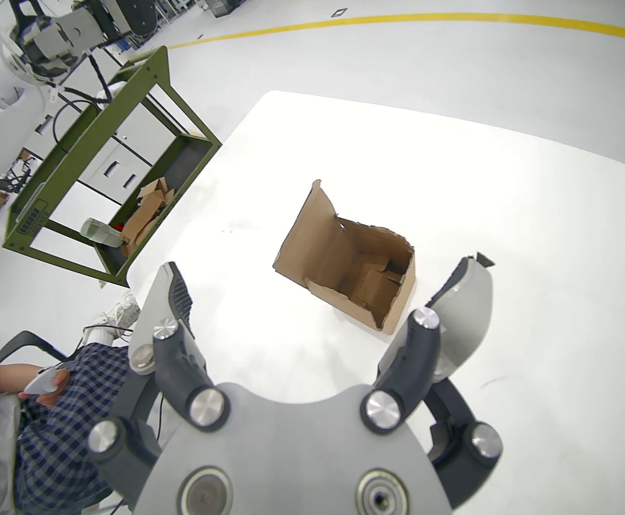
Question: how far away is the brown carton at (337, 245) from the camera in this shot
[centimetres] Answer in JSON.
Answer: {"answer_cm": 26.2}

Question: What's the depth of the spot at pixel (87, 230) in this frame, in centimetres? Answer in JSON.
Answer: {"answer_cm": 82.7}

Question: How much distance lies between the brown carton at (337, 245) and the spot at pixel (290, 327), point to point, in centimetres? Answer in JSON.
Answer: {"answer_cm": 14.8}

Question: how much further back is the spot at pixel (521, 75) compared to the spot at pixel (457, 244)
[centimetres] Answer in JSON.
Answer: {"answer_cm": 66.5}

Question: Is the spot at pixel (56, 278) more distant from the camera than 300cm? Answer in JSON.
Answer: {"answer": false}

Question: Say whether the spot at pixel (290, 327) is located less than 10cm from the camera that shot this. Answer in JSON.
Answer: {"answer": false}

